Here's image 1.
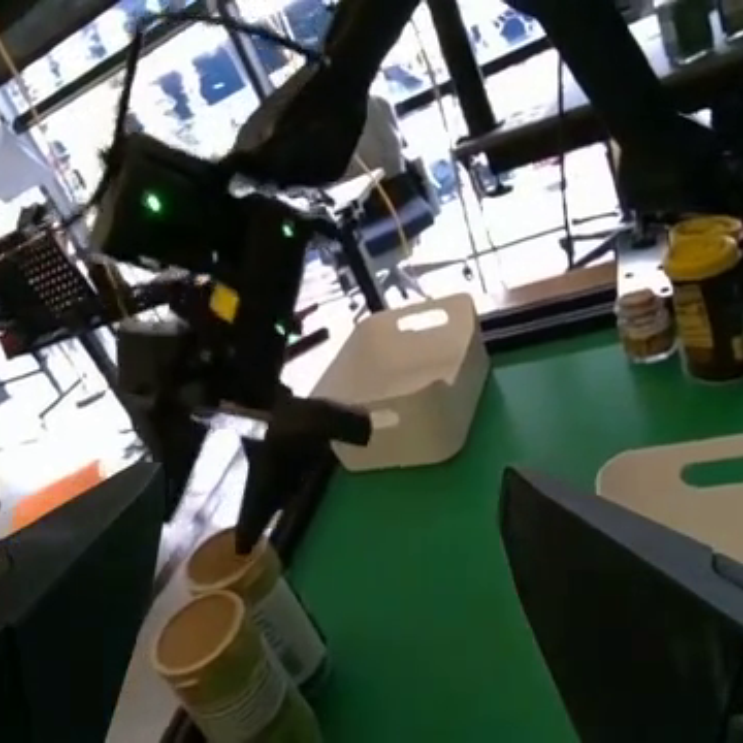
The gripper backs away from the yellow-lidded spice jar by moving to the right.
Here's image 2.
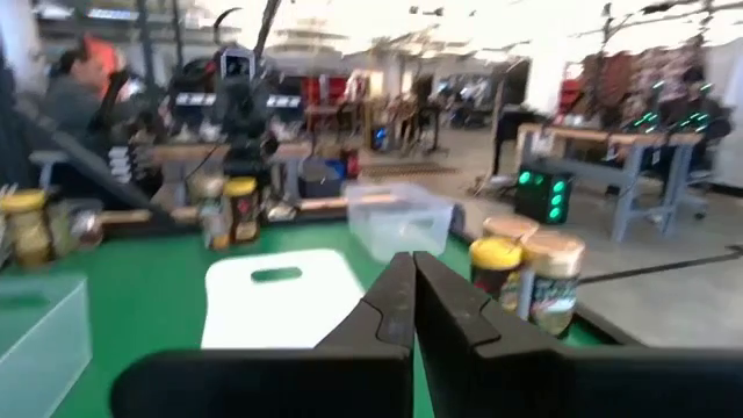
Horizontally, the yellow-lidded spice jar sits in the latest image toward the right.
